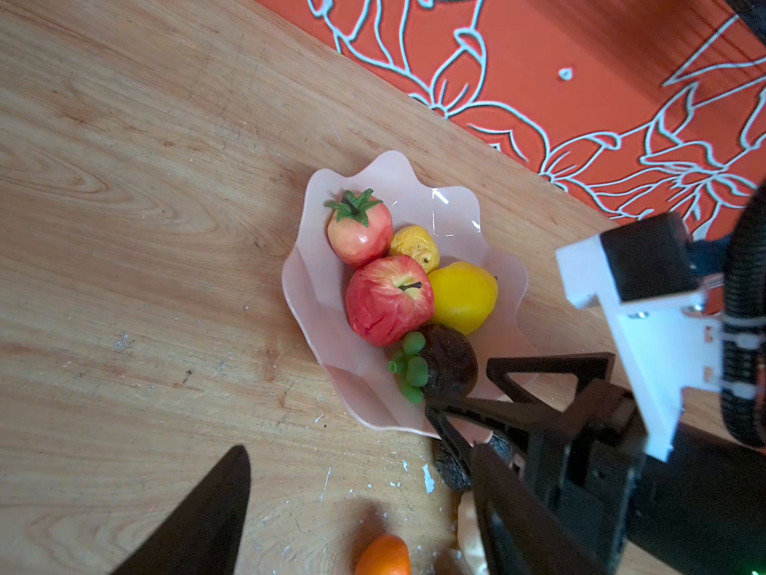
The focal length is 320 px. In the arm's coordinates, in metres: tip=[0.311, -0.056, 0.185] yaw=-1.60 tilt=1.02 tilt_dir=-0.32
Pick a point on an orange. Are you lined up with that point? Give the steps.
Orange: pixel (391, 556)
Where the gripper would land if lowered straight down: (256, 461)
Offset right in the image ≈ 0.089 m
Offset up in the image ≈ -0.052 m
Image right, in the arm's axes = (cos(yaw), sin(yaw)) = (cos(-1.60), sin(-1.60)) = (-0.029, -1.000)
Image up, in the arm's axes = (-sin(yaw), cos(yaw)) = (1.000, -0.029)
Move = offset right × image right + offset up × image up = 0.089 × (-0.029, -1.000) + (-0.052) × (1.000, -0.029) = (-0.055, -0.087) m
Goal = tip + move = (0.311, -0.056) + (-0.055, -0.087) = (0.256, -0.143) m
Distance to move = √((-0.055)² + (-0.087)²) = 0.103 m
Lined up (within 0.02 m)? 0.103 ≥ 0.02, so no
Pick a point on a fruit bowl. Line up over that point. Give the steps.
Fruit bowl: pixel (442, 210)
Where the gripper would land if lowered straight down: (256, 461)
Offset right in the image ≈ 0.157 m
Offset up in the image ≈ 0.227 m
Image right, in the arm's axes = (cos(yaw), sin(yaw)) = (cos(-1.60), sin(-1.60)) = (-0.029, -1.000)
Image up, in the arm's axes = (-sin(yaw), cos(yaw)) = (1.000, -0.029)
Move = offset right × image right + offset up × image up = 0.157 × (-0.029, -1.000) + 0.227 × (1.000, -0.029) = (0.222, -0.164) m
Goal = tip + move = (0.311, -0.056) + (0.222, -0.164) = (0.533, -0.220) m
Distance to move = √(0.222² + (-0.164)²) = 0.276 m
Already lined up (within 0.02 m)? 0.276 ≥ 0.02, so no
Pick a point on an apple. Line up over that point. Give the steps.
Apple: pixel (388, 294)
Where the gripper would land if lowered straight down: (256, 461)
Offset right in the image ≈ 0.072 m
Offset up in the image ≈ 0.107 m
Image right, in the arm's axes = (cos(yaw), sin(yaw)) = (cos(-1.60), sin(-1.60)) = (-0.029, -1.000)
Image up, in the arm's axes = (-sin(yaw), cos(yaw)) = (1.000, -0.029)
Move = offset right × image right + offset up × image up = 0.072 × (-0.029, -1.000) + 0.107 × (1.000, -0.029) = (0.105, -0.075) m
Goal = tip + move = (0.311, -0.056) + (0.105, -0.075) = (0.416, -0.131) m
Distance to move = √(0.105² + (-0.075)²) = 0.129 m
Already lined up (within 0.02 m)? 0.129 ≥ 0.02, so no
